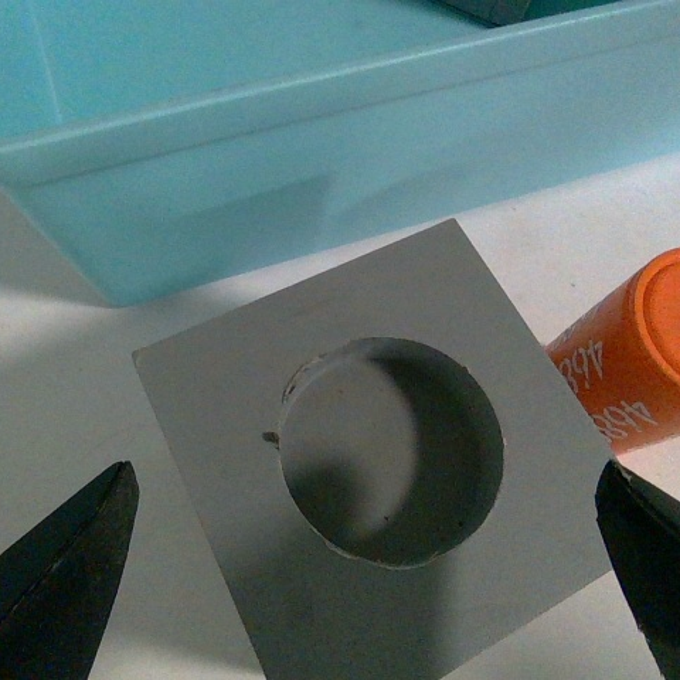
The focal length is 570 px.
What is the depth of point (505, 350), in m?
0.13
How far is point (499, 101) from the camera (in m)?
0.16
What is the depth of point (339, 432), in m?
0.13
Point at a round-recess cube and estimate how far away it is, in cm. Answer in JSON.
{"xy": [475, 332], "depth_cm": 13.5}
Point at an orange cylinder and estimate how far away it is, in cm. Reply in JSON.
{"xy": [667, 347], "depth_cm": 13.7}
